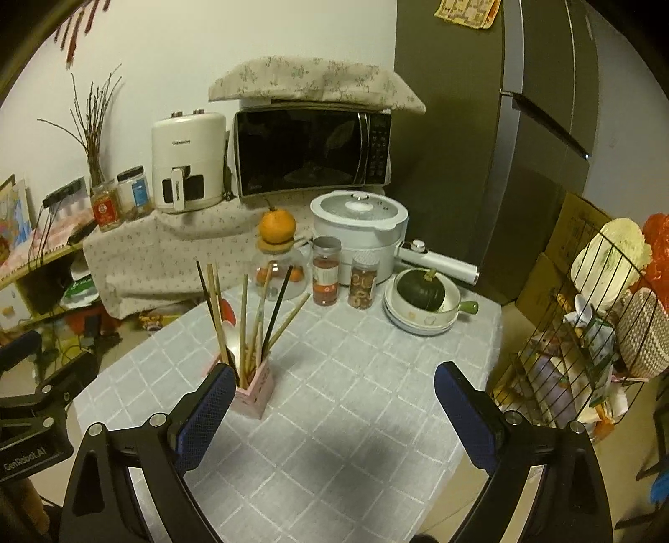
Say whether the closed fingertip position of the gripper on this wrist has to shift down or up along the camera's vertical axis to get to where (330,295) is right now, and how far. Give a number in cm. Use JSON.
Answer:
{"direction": "up", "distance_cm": 3.1}

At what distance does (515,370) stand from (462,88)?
2.717 feet

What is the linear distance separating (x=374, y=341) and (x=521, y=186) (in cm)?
61.9

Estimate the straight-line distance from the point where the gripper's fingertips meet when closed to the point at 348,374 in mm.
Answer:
336

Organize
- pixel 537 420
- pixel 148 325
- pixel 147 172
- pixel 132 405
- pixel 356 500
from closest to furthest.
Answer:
pixel 356 500 → pixel 132 405 → pixel 537 420 → pixel 147 172 → pixel 148 325

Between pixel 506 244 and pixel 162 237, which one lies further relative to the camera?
pixel 506 244

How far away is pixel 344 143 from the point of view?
0.639 m

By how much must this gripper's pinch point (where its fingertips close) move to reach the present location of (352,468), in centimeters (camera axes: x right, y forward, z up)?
(2.3, 18.3, -21.7)

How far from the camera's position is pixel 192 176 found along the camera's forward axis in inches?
23.11

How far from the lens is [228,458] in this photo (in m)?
0.304

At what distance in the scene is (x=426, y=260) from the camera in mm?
577

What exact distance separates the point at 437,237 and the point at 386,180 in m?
0.269

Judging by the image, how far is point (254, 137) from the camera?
0.544 m

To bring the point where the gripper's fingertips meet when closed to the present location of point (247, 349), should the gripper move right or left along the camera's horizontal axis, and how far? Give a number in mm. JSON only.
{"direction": "left", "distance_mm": 127}

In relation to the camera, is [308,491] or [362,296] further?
[362,296]

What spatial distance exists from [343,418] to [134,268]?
0.757 metres

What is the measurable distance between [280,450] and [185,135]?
75.5 centimetres

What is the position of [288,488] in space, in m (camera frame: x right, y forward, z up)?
(-0.067, 0.281, -0.274)

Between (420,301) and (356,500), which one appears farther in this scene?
(420,301)

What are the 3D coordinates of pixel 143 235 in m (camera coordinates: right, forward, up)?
(-0.580, 0.603, 0.176)

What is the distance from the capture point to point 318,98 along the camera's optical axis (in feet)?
1.737

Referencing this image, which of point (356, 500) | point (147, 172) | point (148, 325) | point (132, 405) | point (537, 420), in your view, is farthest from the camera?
point (148, 325)

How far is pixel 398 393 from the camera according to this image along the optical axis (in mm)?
416

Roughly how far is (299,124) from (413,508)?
832 mm

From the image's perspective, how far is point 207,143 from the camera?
0.567 meters

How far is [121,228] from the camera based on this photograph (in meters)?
0.562

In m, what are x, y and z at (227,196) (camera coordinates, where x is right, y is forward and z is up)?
(-0.335, 0.706, 0.302)
